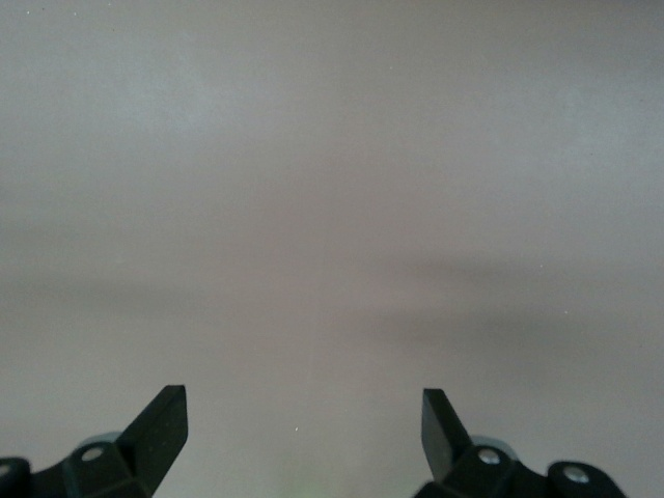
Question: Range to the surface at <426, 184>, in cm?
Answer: 52.5

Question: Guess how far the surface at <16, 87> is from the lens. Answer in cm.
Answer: 50.1

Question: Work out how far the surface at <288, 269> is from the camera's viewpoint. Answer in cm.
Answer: 55.0

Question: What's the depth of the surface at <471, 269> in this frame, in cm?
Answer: 55.0

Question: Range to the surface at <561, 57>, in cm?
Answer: 49.3

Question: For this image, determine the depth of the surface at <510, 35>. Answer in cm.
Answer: 48.8

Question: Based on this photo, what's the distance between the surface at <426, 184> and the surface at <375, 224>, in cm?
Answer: 8.6

